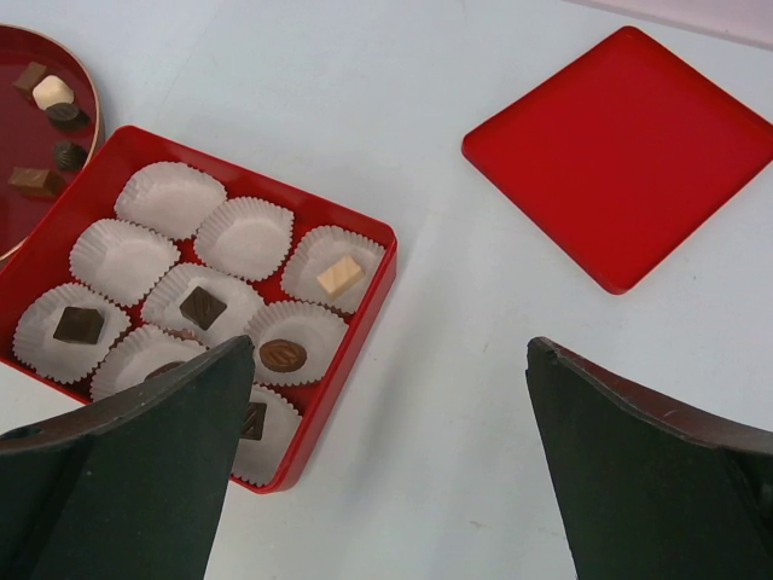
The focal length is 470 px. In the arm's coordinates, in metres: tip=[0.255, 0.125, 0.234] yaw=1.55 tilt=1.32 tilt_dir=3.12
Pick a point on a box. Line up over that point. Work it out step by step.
Box: pixel (360, 319)
Where the gripper would land: (396, 438)
Gap right in the image ≈ -0.023 m
Gap up in the image ≈ 0.072 m
Image right, in the arm's axes = (cos(yaw), sin(yaw)) = (cos(1.55), sin(1.55)) = (0.021, 1.000)
Image up, in the arm's axes = (-sin(yaw), cos(yaw)) = (-1.000, 0.021)
Move = gap right × image right + gap up × image up = -0.023 × (0.021, 1.000) + 0.072 × (-1.000, 0.021) = (-0.072, -0.021) m
New position = tip + move = (0.255, 0.125) + (-0.072, -0.021) = (0.183, 0.104) m
Length of the move = √((-0.072)² + (-0.021)²) = 0.075 m
Lined up already (within 0.02 m)? 0.075 ≥ 0.02, so no
